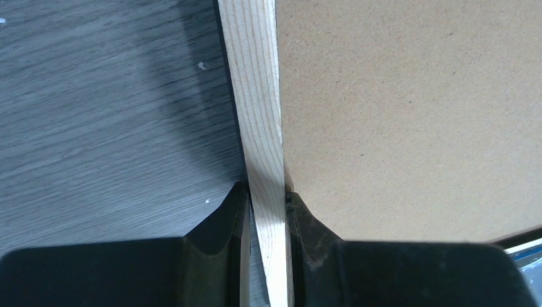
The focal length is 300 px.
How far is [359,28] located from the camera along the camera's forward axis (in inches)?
4.24

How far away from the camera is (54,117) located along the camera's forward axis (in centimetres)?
10.6

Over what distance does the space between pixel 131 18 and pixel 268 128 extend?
60mm

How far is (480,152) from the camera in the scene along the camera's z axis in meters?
0.17

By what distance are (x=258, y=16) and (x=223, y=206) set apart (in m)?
0.07

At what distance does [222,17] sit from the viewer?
0.317 feet

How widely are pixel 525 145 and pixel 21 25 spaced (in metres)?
0.24

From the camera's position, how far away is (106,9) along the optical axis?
8.9 cm

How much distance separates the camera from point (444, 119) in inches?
5.73

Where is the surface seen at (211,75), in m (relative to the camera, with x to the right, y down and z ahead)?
(-0.022, -0.029, 0.110)

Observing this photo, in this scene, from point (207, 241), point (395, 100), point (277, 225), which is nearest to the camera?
point (207, 241)

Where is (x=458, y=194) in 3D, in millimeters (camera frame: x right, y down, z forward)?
(125, 28, 195)

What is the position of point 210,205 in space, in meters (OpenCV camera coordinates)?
(-0.032, 0.027, 0.157)

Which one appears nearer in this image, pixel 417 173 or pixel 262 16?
pixel 262 16

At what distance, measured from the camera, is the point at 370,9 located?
10.4cm

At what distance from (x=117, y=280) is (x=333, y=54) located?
0.339 ft

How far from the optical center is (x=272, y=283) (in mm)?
197

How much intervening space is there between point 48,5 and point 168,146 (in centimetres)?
5.9

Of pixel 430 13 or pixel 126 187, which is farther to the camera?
pixel 126 187

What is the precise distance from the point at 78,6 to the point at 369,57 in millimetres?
98

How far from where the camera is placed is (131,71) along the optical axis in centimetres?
10.2

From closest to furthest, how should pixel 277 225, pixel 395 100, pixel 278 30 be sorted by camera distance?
pixel 278 30, pixel 395 100, pixel 277 225

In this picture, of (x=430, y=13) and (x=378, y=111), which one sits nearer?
(x=430, y=13)
